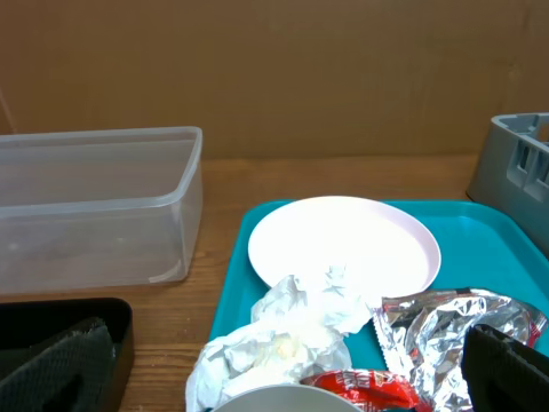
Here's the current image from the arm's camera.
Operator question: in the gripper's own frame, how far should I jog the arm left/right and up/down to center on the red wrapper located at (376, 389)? Right: 5.7 centimetres and down: 13.7 centimetres.
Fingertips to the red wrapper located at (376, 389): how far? Roughly 17.3 centimetres.
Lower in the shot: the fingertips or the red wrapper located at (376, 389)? The red wrapper located at (376, 389).
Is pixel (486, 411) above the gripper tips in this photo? No.
